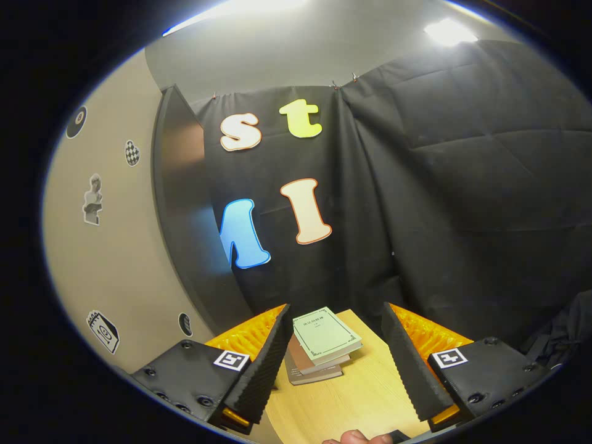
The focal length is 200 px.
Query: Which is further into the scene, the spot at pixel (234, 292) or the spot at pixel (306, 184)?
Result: spot at pixel (306, 184)
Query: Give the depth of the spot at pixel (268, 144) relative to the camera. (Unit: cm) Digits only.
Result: 79.9
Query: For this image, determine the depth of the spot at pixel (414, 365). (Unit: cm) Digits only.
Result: 5.6
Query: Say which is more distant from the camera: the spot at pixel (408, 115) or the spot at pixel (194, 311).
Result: spot at pixel (408, 115)
